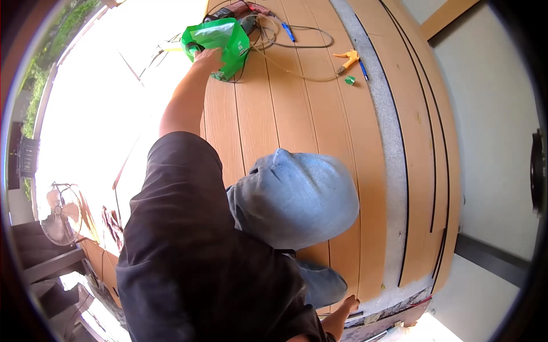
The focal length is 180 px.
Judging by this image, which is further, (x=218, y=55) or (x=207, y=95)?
(x=207, y=95)

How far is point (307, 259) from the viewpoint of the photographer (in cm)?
71.6

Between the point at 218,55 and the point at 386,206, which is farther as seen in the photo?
the point at 386,206

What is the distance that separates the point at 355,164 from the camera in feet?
2.280

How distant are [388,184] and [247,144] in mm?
664

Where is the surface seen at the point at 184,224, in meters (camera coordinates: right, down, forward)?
(-0.086, 0.049, 0.146)

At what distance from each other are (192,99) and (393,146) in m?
0.838

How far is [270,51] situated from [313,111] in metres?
0.358

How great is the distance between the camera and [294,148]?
2.296 feet

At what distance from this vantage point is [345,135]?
27.22 inches

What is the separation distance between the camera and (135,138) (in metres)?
0.722

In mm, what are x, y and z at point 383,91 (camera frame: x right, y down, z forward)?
(540, -408, 699)

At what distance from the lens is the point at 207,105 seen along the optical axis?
27.67 inches

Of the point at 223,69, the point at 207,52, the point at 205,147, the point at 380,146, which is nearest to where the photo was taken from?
the point at 205,147

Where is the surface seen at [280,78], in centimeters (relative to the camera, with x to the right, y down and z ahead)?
(1.8, -41.0, 69.5)

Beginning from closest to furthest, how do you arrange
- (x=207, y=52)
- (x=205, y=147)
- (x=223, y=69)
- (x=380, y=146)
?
1. (x=205, y=147)
2. (x=207, y=52)
3. (x=223, y=69)
4. (x=380, y=146)

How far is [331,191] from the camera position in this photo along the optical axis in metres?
0.216

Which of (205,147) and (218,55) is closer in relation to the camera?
(205,147)

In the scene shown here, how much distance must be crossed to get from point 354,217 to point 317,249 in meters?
0.558

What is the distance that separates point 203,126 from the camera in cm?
70.4

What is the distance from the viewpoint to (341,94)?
68.6cm

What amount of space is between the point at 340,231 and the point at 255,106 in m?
0.616

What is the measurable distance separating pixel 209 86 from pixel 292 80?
1.251 feet
